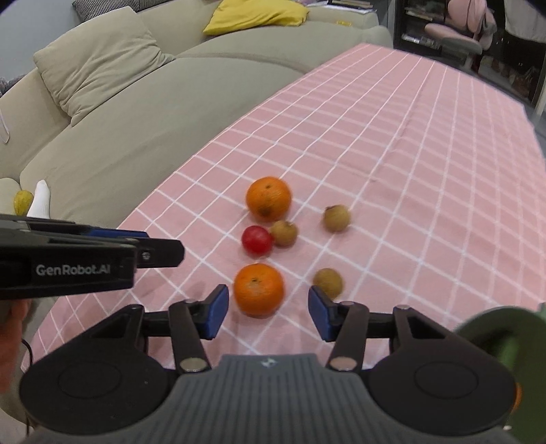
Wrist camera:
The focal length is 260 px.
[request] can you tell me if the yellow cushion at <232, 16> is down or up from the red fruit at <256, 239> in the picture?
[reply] up
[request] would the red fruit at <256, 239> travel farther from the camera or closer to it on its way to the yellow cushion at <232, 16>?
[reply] farther
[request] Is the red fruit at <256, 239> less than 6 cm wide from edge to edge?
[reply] yes
